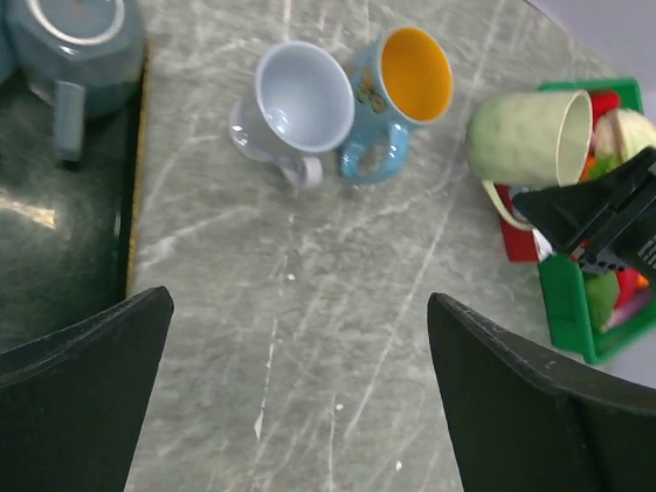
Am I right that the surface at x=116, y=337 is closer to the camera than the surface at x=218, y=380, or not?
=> Yes.
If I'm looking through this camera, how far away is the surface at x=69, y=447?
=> 8.9 cm.
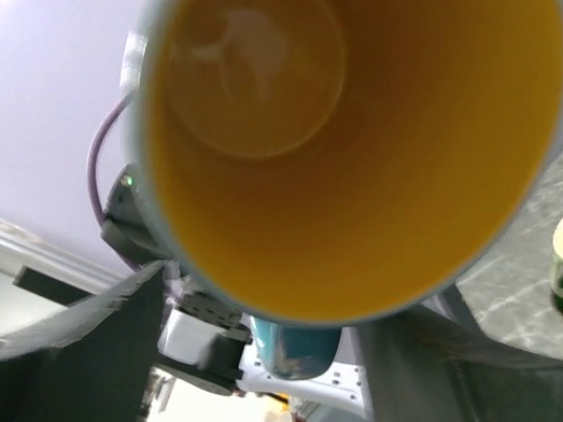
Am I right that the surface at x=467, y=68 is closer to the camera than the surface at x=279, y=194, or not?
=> Yes.
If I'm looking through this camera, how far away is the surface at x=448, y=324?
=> 9.0 cm.
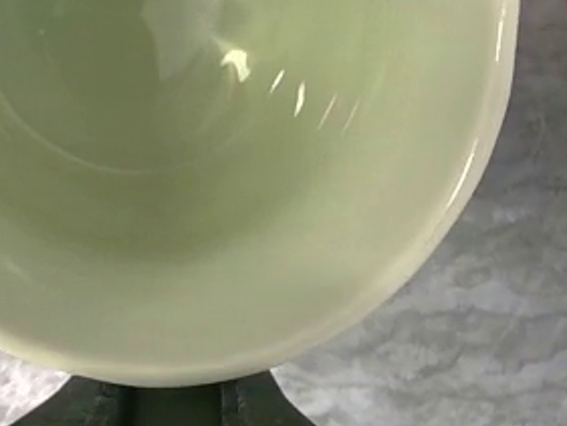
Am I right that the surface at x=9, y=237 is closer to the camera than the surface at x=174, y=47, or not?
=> Yes.
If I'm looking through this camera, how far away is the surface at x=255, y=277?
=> 11.6 cm.
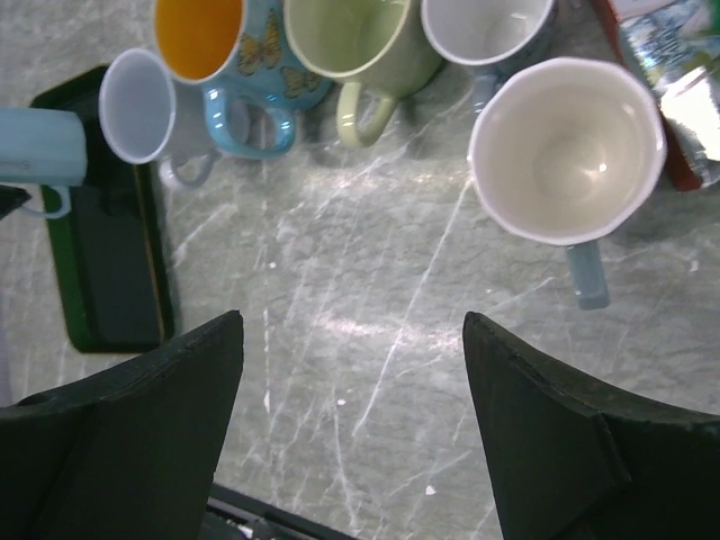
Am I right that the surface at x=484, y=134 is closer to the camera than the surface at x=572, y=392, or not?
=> No.
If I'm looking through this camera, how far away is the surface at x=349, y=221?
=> 37.7 cm.
